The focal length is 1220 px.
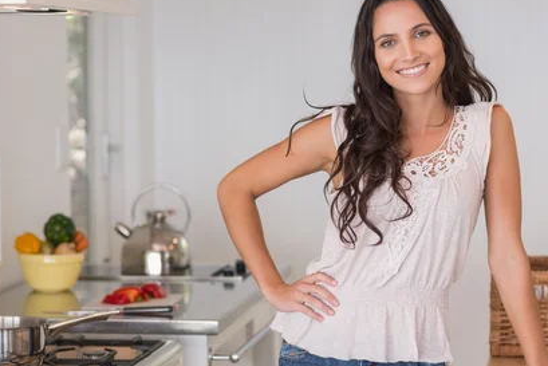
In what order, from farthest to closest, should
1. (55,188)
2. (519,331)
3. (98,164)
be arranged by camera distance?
(98,164) → (55,188) → (519,331)

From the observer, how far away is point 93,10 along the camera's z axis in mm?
2490

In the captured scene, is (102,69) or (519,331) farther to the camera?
(102,69)

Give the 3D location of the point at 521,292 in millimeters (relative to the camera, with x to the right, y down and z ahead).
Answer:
(456, 202, 2228)

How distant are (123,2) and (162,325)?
0.79m

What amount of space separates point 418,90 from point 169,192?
8.85ft

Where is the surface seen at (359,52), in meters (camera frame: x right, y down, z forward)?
(0.16, -0.25, 2.33)

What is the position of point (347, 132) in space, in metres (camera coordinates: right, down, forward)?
(0.14, -0.10, 2.33)

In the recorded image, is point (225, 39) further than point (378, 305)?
Yes

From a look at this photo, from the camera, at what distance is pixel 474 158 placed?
2.24m

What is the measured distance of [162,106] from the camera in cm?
480

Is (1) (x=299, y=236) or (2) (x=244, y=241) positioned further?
(1) (x=299, y=236)

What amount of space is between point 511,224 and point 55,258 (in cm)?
151

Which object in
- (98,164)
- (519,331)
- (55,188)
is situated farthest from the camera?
(98,164)

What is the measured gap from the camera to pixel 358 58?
2.33 meters

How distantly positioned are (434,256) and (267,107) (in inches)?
101

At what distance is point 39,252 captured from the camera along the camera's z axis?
3.37 meters

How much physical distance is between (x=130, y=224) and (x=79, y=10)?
2.15 metres

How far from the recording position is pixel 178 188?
15.8 ft

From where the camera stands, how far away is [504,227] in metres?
2.24

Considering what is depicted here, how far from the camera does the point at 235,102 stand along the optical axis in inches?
187

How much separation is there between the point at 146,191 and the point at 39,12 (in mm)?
1297

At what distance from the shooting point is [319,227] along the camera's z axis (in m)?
4.73
